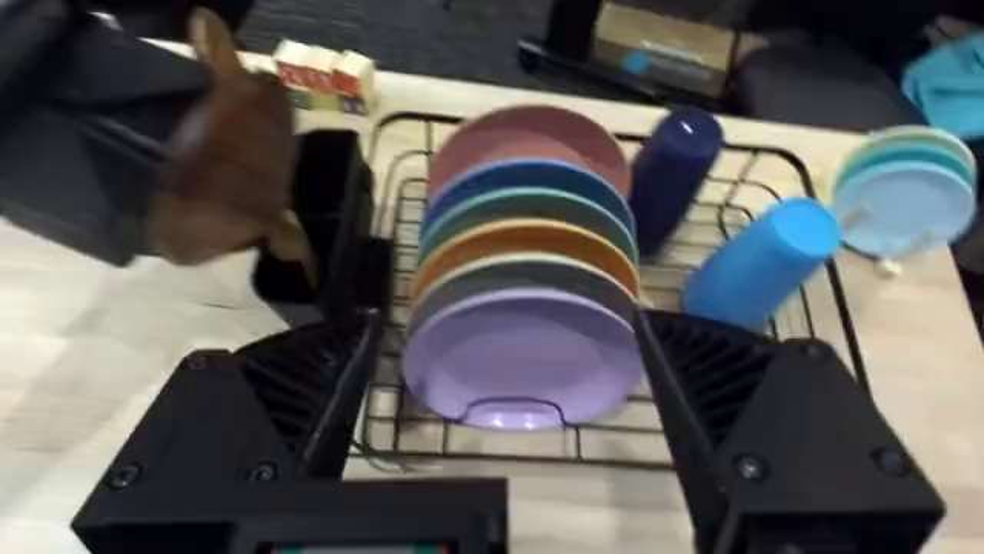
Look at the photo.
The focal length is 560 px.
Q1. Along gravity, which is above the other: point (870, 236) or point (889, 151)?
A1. It's point (889, 151).

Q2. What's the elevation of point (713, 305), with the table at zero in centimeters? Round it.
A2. It's 6cm up.

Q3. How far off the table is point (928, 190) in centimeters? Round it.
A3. Its height is 10cm.

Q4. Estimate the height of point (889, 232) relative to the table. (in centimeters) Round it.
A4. Its height is 4cm.

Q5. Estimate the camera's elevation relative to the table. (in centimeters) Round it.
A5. The camera is at 48cm.

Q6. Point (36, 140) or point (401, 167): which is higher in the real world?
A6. Point (36, 140) is higher.

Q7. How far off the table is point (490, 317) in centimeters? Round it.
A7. It's 12cm up.

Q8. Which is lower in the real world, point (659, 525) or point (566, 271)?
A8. Point (659, 525) is lower.

